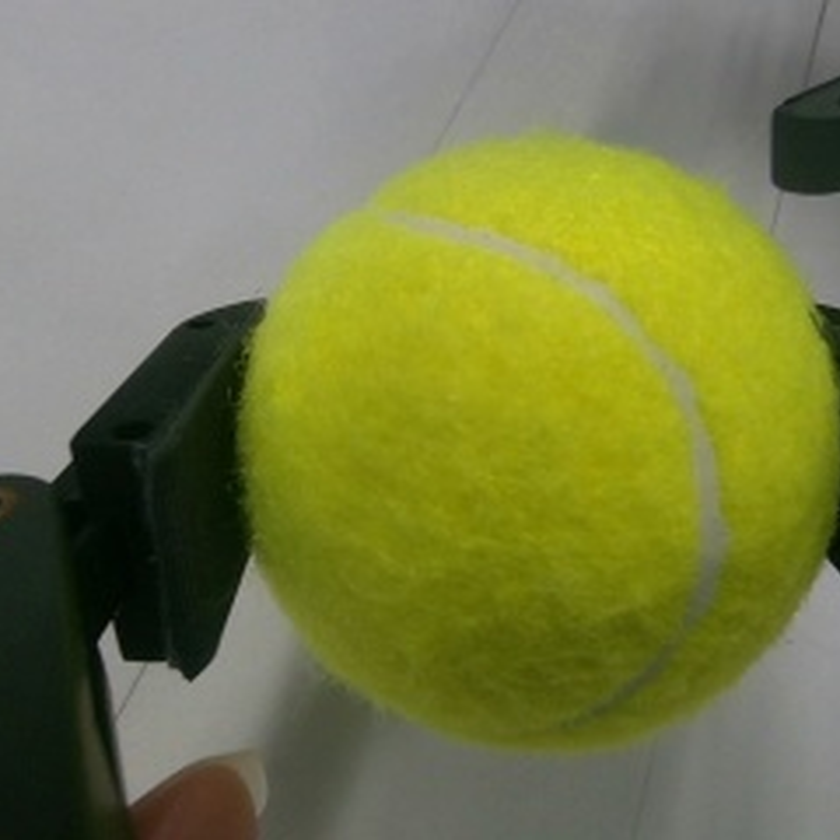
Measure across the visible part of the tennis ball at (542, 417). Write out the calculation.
Physical size ≈ 6.1 cm
Endpoints: (542, 134), (542, 747)
Apparent size = 747 - 134 = 613 px
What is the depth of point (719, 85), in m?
0.236
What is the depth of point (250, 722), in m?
0.132
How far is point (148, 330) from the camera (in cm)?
16.0
